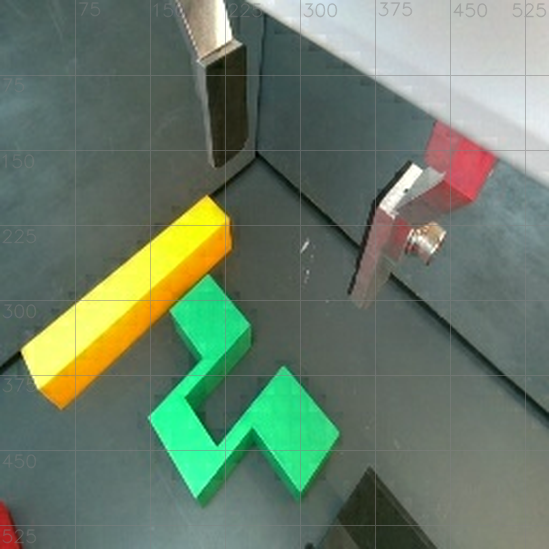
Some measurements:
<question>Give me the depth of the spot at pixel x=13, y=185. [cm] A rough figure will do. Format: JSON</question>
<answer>{"value_cm": 28}</answer>
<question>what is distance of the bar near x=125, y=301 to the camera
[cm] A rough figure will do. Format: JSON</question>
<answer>{"value_cm": 30}</answer>
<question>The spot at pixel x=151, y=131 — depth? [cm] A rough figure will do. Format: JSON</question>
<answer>{"value_cm": 34}</answer>
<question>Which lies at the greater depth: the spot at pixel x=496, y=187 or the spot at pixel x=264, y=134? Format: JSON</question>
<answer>{"value": "spot at pixel x=264, y=134"}</answer>
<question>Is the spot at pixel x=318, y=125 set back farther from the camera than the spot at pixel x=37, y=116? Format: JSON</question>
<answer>{"value": true}</answer>
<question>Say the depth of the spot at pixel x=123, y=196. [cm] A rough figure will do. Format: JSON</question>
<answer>{"value_cm": 35}</answer>
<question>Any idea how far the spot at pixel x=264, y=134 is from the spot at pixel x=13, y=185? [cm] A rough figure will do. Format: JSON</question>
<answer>{"value_cm": 27}</answer>
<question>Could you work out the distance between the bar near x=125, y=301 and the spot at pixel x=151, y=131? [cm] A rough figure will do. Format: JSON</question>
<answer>{"value_cm": 13}</answer>
